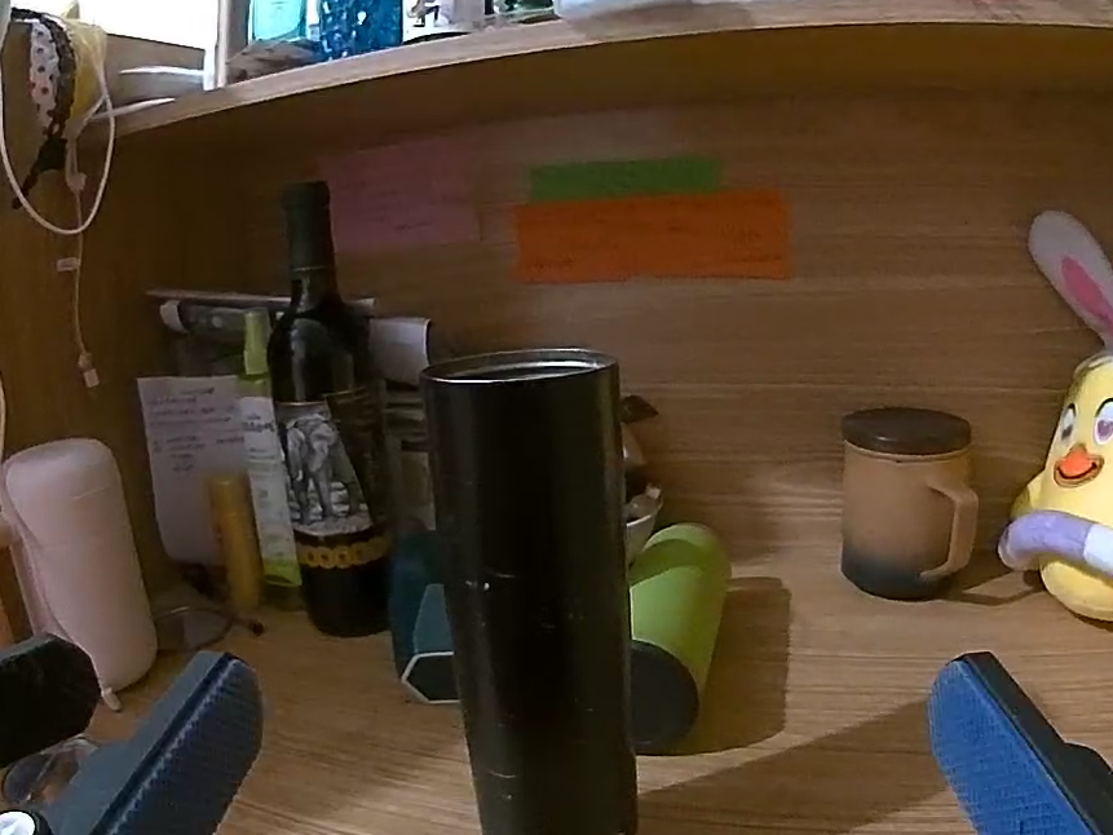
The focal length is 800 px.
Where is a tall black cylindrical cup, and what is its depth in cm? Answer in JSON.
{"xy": [524, 428], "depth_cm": 23.1}
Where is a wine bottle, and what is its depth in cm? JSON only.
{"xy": [322, 370], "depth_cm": 47.0}
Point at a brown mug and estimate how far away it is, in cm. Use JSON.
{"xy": [911, 509], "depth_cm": 48.5}
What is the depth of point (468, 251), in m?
0.625
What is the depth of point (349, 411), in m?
0.477
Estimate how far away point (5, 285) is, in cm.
41.3
